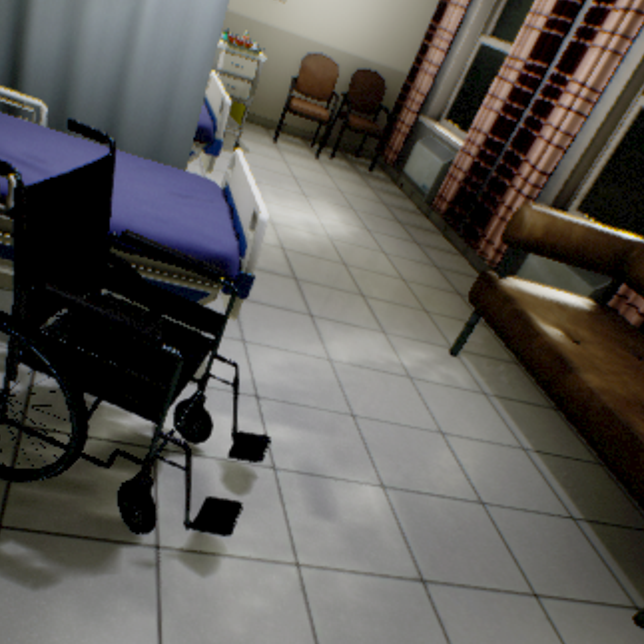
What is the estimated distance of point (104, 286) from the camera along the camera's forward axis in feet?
7.52

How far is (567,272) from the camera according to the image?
195 inches

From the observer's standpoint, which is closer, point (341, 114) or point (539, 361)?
point (539, 361)

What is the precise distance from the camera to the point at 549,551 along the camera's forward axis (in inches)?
110

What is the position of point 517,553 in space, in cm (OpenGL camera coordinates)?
(80, -97, -269)

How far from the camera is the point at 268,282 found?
420cm

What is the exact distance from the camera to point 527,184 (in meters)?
5.52

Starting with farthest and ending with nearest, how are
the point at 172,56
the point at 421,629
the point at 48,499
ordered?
the point at 172,56 > the point at 421,629 > the point at 48,499

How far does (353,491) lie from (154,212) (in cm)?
143

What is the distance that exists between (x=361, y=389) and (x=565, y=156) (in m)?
3.08

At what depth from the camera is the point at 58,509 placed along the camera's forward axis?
1901 millimetres

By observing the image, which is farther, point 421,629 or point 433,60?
point 433,60

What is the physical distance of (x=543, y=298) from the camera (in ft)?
13.1

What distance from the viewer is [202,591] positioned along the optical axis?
1.85 meters

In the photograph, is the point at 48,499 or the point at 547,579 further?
the point at 547,579

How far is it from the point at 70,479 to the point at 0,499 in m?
0.25

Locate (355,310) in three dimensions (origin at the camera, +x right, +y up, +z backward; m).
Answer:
(0.19, 0.05, -4.34)

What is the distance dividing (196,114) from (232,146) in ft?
10.0

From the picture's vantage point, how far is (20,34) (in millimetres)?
3483

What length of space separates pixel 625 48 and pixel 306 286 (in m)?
2.71

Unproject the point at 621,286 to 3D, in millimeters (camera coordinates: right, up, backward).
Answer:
(1782, 162, -4392)

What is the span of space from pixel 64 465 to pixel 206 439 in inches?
27.1

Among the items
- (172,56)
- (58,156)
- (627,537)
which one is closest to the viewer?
(58,156)
